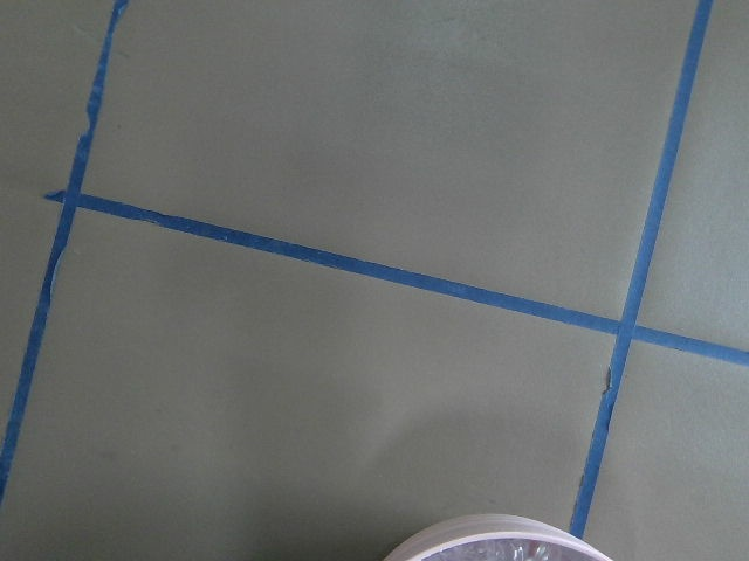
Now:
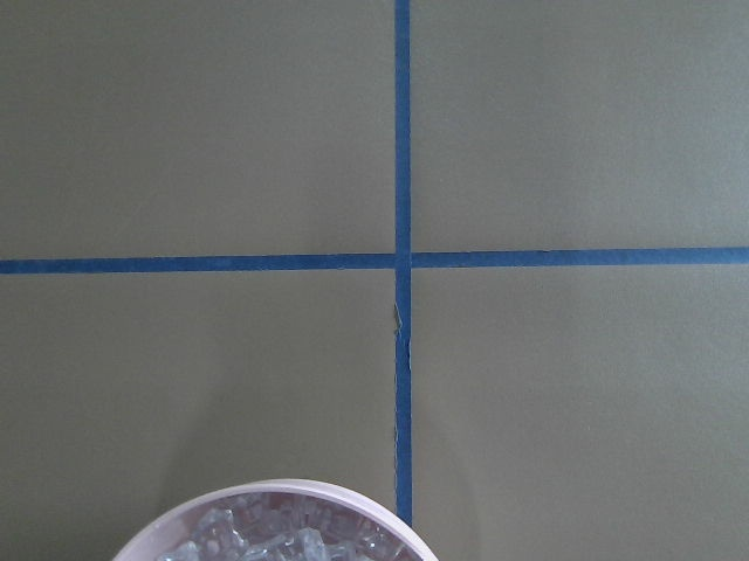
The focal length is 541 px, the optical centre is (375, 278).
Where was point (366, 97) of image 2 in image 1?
[630, 168]
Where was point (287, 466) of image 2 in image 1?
[477, 488]
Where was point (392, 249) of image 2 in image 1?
[619, 317]
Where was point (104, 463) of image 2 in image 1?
[305, 447]
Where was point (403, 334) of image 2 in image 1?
[609, 396]
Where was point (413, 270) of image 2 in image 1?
[633, 341]
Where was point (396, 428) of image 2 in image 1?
[583, 476]
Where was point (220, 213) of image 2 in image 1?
[466, 241]
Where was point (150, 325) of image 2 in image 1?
[375, 330]
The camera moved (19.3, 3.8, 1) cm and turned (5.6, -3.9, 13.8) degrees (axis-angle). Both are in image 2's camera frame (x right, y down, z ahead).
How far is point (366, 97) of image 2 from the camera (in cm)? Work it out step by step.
In image 1: (630, 168)
Lens distortion: small
Without the rotation = (630, 168) rotated by (-5.6, 3.9, -13.8) degrees = (642, 157)
Shift in x = 642 - 366 = 276 px
Pixels from centre = 642 - 375 = 267 px
Depth = (focal length × move right - pixels from centre × move ahead) / shift = (541 × 19.3 - 267 × 1) / 276 = (10441.3 - 267) / 276 = 10174.3 / 276 = 36.9 cm
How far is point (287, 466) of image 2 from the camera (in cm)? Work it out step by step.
In image 1: (477, 488)
Lens distortion: small
Without the rotation = (477, 488) rotated by (-5.6, 3.9, -13.8) degrees = (578, 518)
Shift in x = 578 - 287 = 291 px
Pixels from centre = 578 - 375 = 203 px
Depth = (focal length × move right - pixels from centre × move ahead) / shift = (541 × 19.3 - 203 × 1) / 291 = (10441.3 - 203) / 291 = 10238.3 / 291 = 35.2 cm
